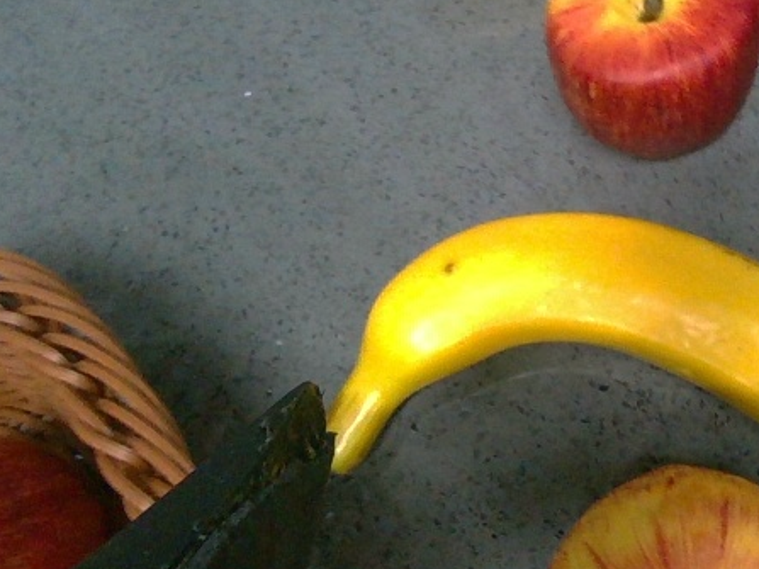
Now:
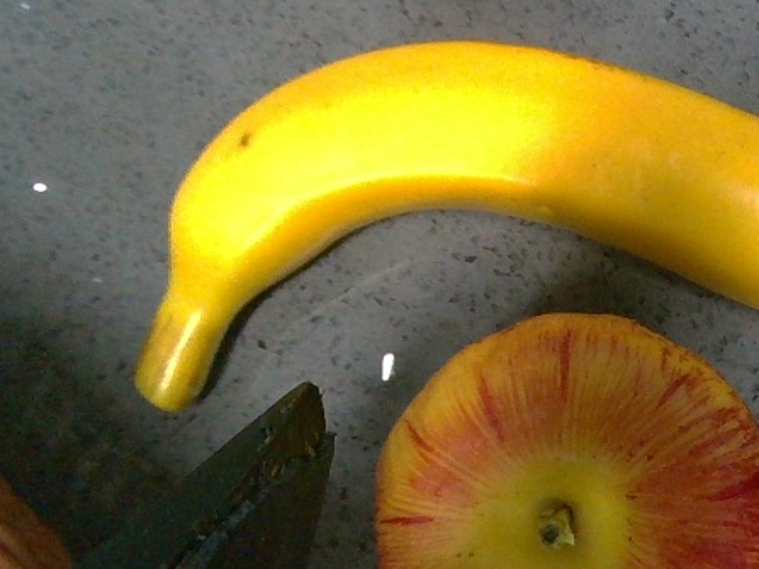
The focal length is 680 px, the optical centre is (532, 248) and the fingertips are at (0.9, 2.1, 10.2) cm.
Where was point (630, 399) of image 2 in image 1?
out of view
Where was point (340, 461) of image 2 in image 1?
[470, 542]
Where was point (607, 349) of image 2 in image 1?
[756, 520]
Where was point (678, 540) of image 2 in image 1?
out of view
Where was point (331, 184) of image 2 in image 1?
[511, 316]
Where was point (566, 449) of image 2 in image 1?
out of view
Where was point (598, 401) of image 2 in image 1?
[747, 562]
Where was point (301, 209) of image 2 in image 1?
[484, 332]
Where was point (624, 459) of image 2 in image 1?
out of view
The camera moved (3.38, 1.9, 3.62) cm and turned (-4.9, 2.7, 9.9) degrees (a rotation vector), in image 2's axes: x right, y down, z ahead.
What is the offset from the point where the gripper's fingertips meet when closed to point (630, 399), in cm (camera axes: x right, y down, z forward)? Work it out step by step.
Match in image 1: out of view, so can't triangulate
Depth ≈ 9.7 cm
Right of the camera = (x − centre x) × depth ÷ focal length = (630 − 532) × 9.7 ÷ 680 = 1.4 cm
Down from the camera = (y − centre y) × depth ÷ focal length = (399 − 248) × 9.7 ÷ 680 = 2.2 cm
From the fingertips = (right, down, depth) − fingertips = (1.4, 2.2, 9.7) − (0.9, 2.1, 10.2) = (0.5, 0.1, -0.5) cm
If I closed now, would that point be between the fingertips? yes
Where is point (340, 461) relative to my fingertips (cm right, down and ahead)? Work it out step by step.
Match in image 1: (470, 542)
Lens distortion: small
Without the rotation = (470, 542) rotated by (4.9, -2.7, -9.9) degrees = (485, 485)
Parallax in x = 485 − 340 = 145 px
Pixels from centre = 485 − 532 = -47 px
Depth = (focal length × move right − pixels from centre × move ahead) ÷ parallax = (680 × 3.38 − (-47) × 3.62) ÷ 145 = (2298.4 − (-170.14)) ÷ 145 = 2468.54 ÷ 145 = 17.0 cm
Right of the camera = (x − centre x) × depth ÷ focal length = (340 − 532) × 17.0 ÷ 680 = -4.8 cm
Down from the camera = (y − centre y) × depth ÷ focal length = (461 − 248) × 17.0 ÷ 680 = 5.3 cm
From the fingertips = (right, down, depth) − fingertips = (-4.8, 5.3, 17.0) − (0.9, 2.1, 10.2) = (-5.7, 3.2, 6.8) cm
If I closed now, would that point be between the fingertips? no
